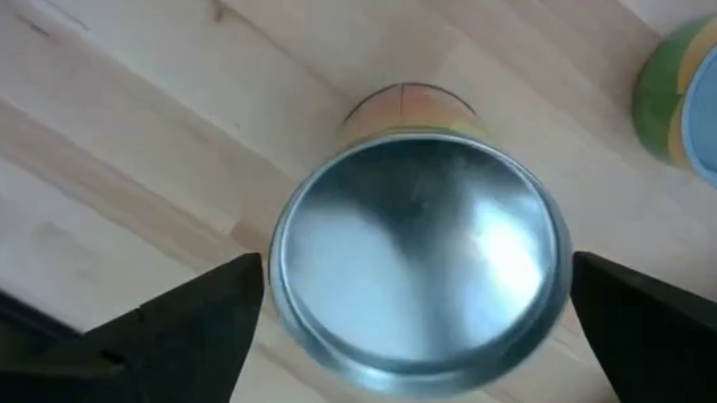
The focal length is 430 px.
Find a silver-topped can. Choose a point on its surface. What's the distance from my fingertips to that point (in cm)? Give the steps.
Where the fingertips would meet: at (428, 276), depth ≈ 10.9 cm
Silver-topped can: at (419, 272), depth ≈ 9.9 cm
Forward = object depth − fingertip depth = 9.9 − 10.9 = -1.0 cm
Right of the fingertips ≈ -0.3 cm
Down from the fingertips ≈ -0.3 cm
Straight-line distance = √(forward² + right² + down²) = √((-1.0)² + (-0.3)² + (-0.3)²) = 1.1 cm
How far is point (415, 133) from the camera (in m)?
0.090
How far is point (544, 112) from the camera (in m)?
0.179
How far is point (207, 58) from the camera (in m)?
0.179
